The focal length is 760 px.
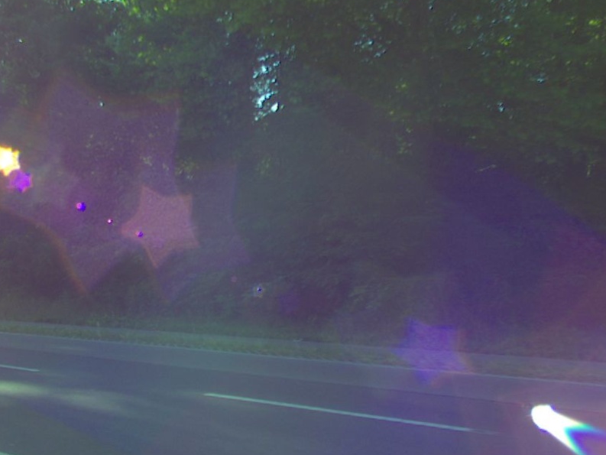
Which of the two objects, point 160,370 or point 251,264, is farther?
point 251,264

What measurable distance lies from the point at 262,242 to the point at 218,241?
197cm

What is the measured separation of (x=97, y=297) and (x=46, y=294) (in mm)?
2451

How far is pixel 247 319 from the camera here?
18.9 metres

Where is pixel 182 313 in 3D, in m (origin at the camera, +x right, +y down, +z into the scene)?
(-3.27, 2.27, 20.39)

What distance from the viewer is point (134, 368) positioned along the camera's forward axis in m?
10.5

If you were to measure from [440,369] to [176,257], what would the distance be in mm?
11355

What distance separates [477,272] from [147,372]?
9.20 metres

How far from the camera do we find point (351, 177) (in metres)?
20.6

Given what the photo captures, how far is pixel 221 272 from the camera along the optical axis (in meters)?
20.2

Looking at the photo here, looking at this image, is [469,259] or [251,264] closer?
[469,259]

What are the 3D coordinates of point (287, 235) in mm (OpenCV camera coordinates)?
(-427, 212, 19631)

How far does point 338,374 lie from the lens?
31.9ft

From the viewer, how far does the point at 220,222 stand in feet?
65.4

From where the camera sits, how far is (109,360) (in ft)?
37.1

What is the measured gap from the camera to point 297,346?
47.5ft

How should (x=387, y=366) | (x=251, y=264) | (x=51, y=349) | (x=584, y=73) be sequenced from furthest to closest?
(x=251, y=264)
(x=584, y=73)
(x=51, y=349)
(x=387, y=366)

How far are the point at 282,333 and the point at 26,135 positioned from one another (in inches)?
399

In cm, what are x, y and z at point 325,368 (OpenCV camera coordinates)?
(28, 185, 1035)

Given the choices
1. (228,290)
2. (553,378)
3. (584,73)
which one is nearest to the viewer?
(553,378)

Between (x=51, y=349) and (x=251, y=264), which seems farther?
(x=251, y=264)

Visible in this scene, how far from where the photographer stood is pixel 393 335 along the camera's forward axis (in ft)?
52.3

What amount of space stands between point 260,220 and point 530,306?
7.40 meters
